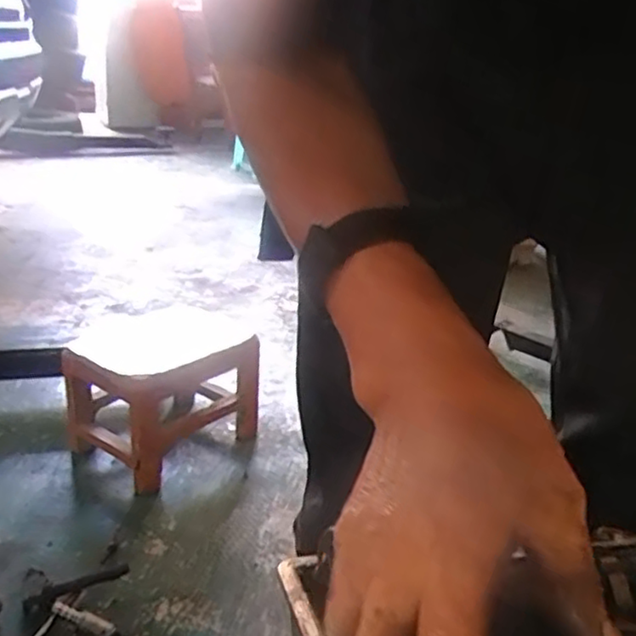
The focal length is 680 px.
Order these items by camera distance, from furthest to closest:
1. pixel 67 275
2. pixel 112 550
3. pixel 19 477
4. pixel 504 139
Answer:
pixel 67 275, pixel 19 477, pixel 112 550, pixel 504 139

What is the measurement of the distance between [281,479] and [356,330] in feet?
3.393

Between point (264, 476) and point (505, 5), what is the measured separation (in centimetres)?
104.5

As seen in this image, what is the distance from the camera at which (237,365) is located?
1.302 meters

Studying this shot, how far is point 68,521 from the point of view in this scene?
3.648 feet

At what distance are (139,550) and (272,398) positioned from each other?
558 millimetres

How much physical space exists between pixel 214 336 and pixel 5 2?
152.6cm

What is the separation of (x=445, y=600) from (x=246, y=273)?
2.080 meters

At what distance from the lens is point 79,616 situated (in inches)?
36.74

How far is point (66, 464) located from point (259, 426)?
0.397 m

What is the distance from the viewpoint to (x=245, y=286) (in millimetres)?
2208

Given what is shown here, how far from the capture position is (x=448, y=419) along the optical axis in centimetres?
24.2

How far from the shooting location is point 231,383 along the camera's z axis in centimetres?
156.0

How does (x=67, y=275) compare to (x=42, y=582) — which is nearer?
(x=42, y=582)

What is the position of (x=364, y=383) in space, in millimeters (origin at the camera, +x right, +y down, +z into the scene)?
(20, 28, 290)

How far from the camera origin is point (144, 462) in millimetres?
1171

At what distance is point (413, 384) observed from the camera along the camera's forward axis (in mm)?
263

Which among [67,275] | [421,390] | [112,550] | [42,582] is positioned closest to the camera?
[421,390]

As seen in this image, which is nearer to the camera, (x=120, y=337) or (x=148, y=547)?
(x=148, y=547)

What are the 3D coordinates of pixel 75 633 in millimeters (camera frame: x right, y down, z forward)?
(-325, 422, 908)

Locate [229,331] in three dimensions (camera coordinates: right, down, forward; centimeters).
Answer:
(-27.5, 4.1, 210.3)

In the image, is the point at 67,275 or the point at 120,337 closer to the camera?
the point at 120,337

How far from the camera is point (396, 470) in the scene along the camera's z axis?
239 mm
